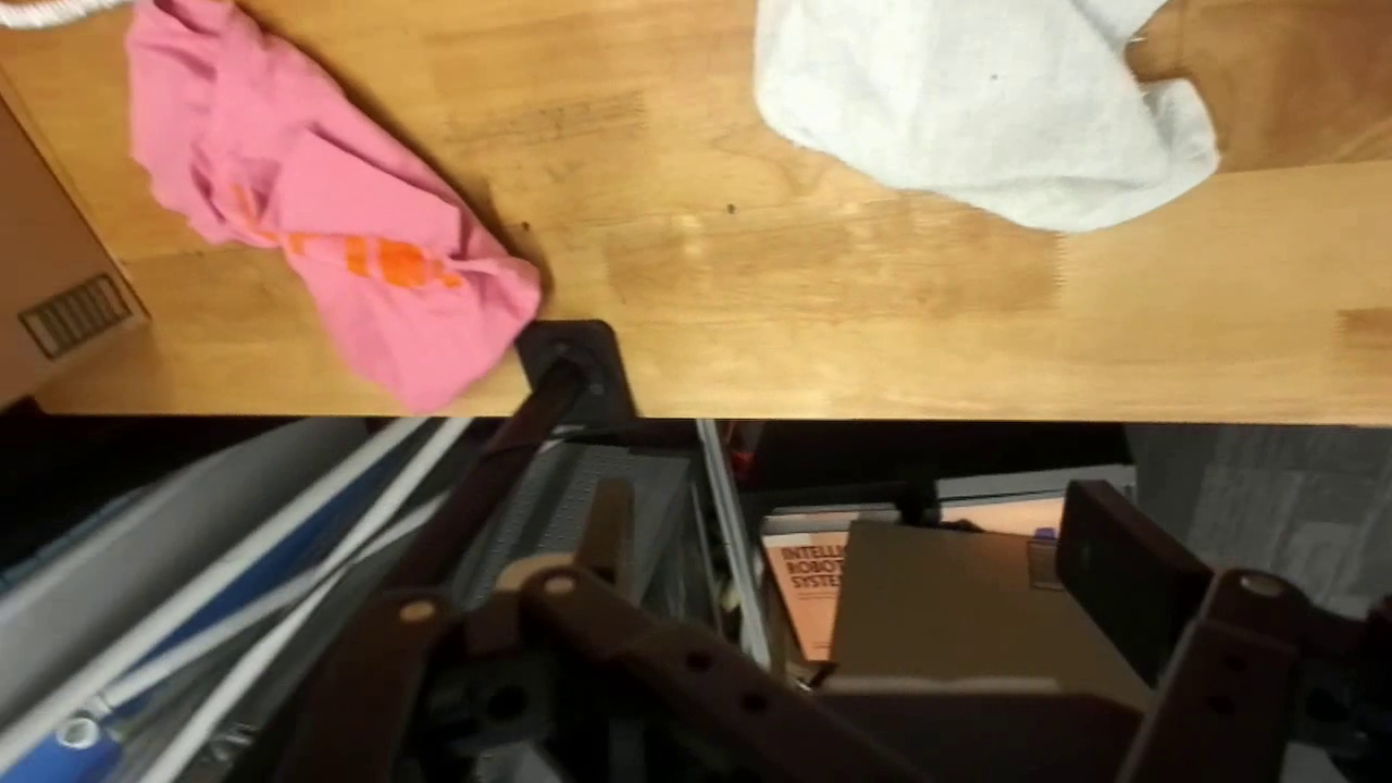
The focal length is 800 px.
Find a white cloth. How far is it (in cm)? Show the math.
Pixel: (973, 96)
Edges: (763, 115), (1207, 115)
Span in the image = 1207 - 763 = 444 px
Physical span: about 20.9 cm
Distance = focal length * physical span / span in the image = 800 * 20.9 / 444 = 37.7 cm
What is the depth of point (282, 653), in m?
1.179
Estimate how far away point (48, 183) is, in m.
0.605
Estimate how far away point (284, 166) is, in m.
0.496
